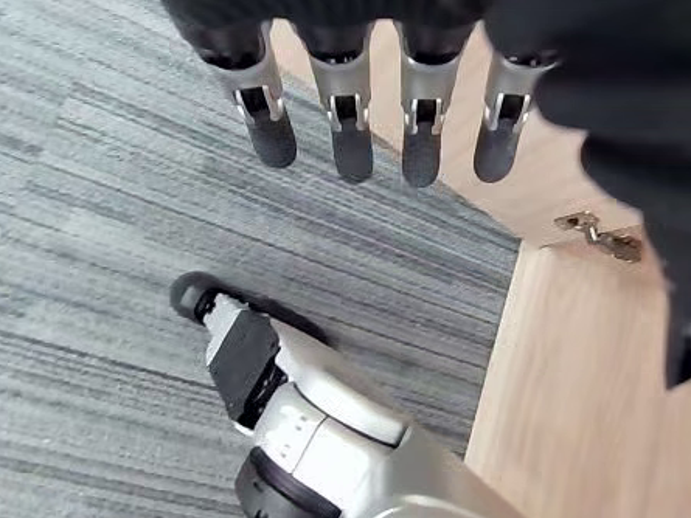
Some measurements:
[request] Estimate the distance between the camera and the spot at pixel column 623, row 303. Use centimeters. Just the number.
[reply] 63.2
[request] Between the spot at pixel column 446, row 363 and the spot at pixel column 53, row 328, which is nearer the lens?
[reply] spot at pixel column 53, row 328
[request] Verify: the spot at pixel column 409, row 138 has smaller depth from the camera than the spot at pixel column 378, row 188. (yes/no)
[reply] Yes
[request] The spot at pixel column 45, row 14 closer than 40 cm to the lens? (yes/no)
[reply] No
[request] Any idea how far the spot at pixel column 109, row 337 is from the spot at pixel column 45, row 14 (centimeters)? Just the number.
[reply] 37.5
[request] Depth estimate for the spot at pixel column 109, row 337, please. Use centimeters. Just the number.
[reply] 56.7
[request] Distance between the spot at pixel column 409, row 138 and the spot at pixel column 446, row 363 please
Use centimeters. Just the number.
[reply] 53.3
